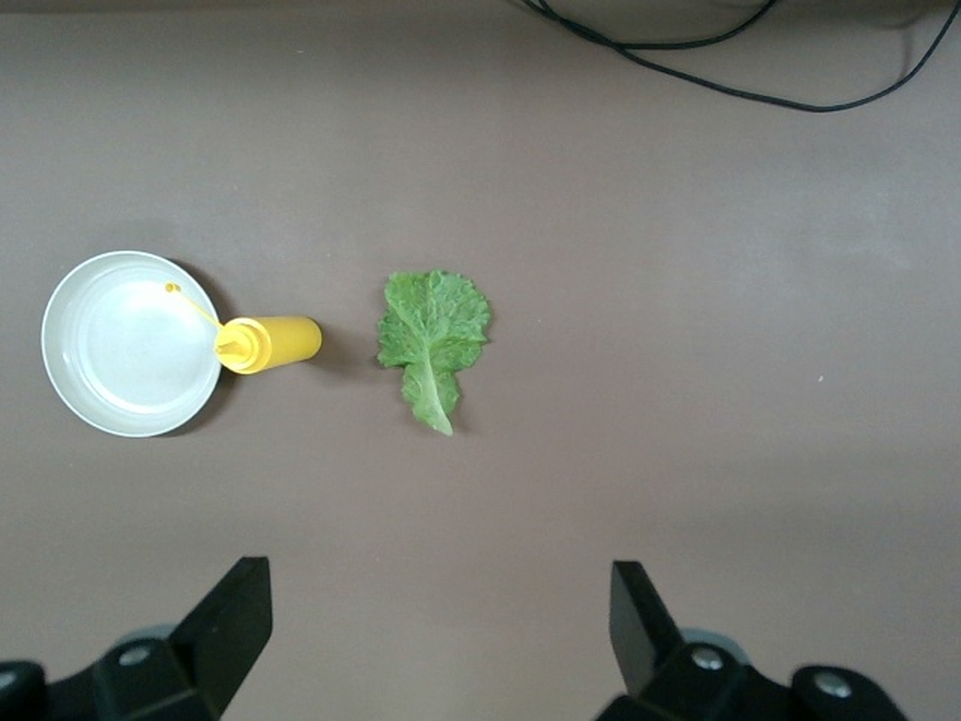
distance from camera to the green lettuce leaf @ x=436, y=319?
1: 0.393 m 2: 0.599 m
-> 2: 0.599 m
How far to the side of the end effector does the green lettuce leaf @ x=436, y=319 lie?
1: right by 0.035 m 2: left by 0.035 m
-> 2: left by 0.035 m
